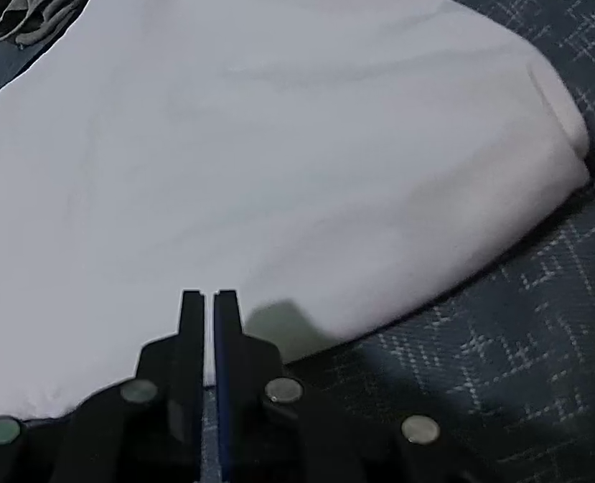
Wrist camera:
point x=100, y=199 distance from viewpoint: 25.0 cm
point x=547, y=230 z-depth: 11.7 cm
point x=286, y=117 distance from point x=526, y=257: 11.3 cm
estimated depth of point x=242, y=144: 19.3 cm
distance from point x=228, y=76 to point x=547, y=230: 17.1 cm
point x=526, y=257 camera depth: 11.9 cm
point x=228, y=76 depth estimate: 21.6 cm
